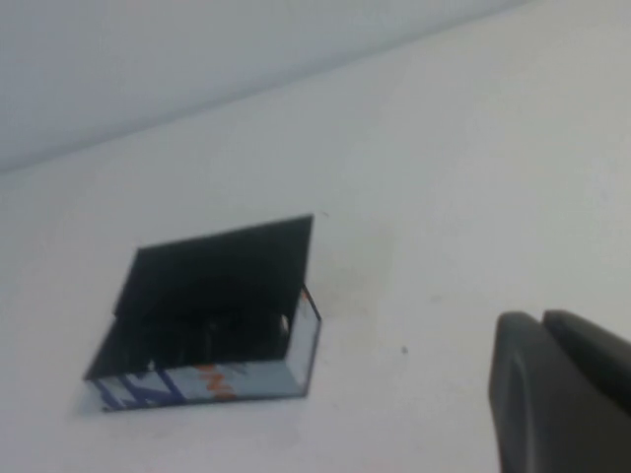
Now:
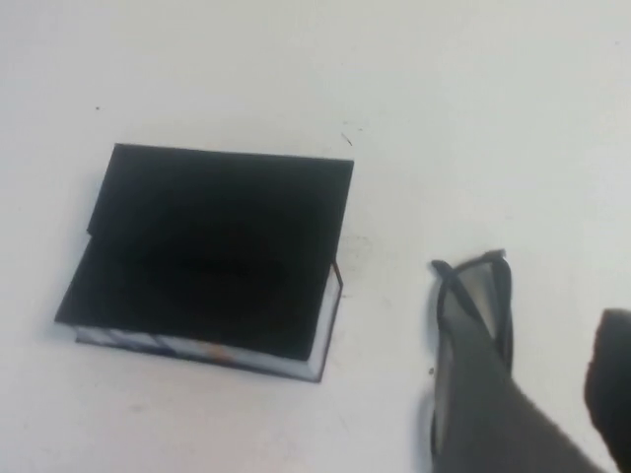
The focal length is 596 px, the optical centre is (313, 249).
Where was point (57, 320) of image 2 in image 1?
[85, 379]
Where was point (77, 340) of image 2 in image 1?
[104, 409]
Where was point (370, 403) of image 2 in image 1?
[347, 399]
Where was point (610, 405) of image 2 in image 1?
on the gripper
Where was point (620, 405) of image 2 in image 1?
on the gripper
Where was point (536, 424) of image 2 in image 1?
on the gripper
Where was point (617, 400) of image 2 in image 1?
on the gripper
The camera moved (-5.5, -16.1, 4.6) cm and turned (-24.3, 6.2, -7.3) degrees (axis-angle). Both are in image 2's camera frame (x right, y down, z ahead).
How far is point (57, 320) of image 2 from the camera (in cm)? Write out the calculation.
Same point in image 1: (85, 379)
Lens distortion: small
With the camera's turn undone = (85, 379) rotated by (24.3, -6.2, 7.3) degrees = (5, 86)
Disparity in y = 86 - 320 = -234 px
Pixels from centre = 86 - 249 = -163 px
Depth = (focal length · move down - pixels from centre · move ahead) / disparity = (596 · (-16.1) - (-163) · 4.6) / (-234) = (-9595.6 - (-749.8)) / (-234) = -8845.8 / (-234) = 37.8 cm
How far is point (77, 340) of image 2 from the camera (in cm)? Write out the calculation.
Same point in image 1: (104, 409)
Lens distortion: small
With the camera's turn undone = (104, 409) rotated by (24.3, -6.2, 7.3) degrees = (28, 120)
Disparity in y = 120 - 340 = -220 px
Pixels from centre = 120 - 249 = -129 px
Depth = (focal length · move down - pixels from centre · move ahead) / disparity = (596 · (-16.1) - (-129) · 4.6) / (-220) = (-9595.6 - (-593.4)) / (-220) = -9002.2 / (-220) = 40.9 cm
